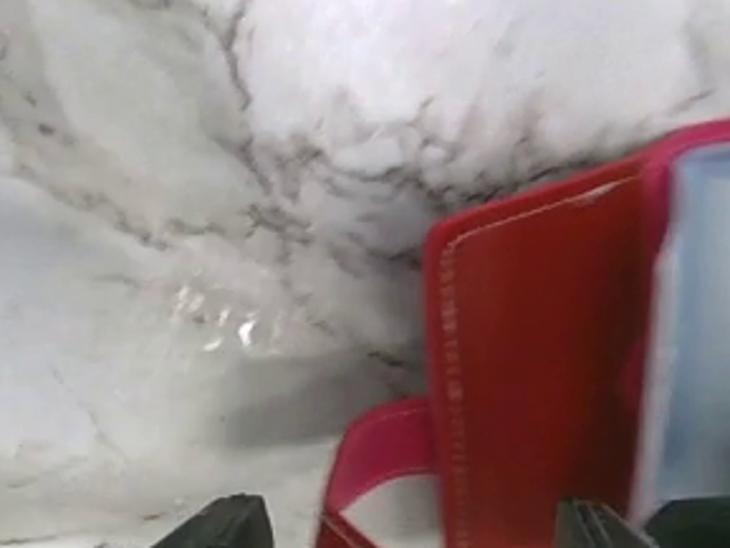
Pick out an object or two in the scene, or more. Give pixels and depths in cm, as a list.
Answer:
- red card holder (544, 380): 21.6 cm

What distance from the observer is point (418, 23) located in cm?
19.8

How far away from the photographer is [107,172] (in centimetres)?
18.7

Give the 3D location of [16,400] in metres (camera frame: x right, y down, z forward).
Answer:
(-0.067, 0.025, 0.196)

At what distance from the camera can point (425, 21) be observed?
7.80 inches

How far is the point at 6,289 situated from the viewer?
0.188 m

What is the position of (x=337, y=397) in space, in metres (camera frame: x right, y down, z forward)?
(-0.006, 0.028, 0.221)

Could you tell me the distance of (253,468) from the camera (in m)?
0.220

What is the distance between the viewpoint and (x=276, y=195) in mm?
200

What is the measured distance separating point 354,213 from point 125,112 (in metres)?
0.049

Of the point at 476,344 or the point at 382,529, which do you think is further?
the point at 382,529

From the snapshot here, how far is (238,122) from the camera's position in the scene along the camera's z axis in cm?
19.3

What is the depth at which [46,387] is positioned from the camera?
197 millimetres

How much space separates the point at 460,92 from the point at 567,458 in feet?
0.286

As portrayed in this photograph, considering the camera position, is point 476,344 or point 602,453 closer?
point 476,344

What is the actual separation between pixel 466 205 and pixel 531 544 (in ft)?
0.269

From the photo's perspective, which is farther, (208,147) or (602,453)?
(602,453)

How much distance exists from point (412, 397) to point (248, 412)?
39 mm
